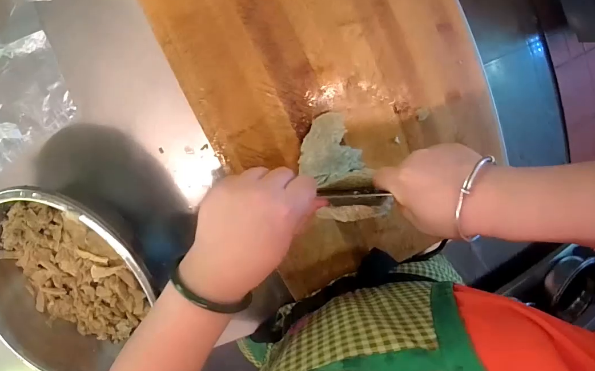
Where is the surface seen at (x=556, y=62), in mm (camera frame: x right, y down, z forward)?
(1168, -554, 1176)

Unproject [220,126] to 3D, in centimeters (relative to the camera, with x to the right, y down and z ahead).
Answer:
(-7.8, -6.1, 35.0)

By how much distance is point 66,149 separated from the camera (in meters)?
0.405

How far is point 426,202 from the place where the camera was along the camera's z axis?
0.250 metres

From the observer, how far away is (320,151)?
0.362 m

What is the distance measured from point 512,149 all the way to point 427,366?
1385 mm

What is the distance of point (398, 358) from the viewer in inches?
7.47

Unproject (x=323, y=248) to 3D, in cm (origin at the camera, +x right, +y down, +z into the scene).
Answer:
(3.2, 7.5, 41.1)

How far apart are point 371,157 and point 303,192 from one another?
14.7cm

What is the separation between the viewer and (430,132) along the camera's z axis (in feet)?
1.248

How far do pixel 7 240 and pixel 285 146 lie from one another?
0.365 metres

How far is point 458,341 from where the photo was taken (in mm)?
182

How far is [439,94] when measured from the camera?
366 mm

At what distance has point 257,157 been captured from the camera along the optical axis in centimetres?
36.5

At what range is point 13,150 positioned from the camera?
34.1 centimetres
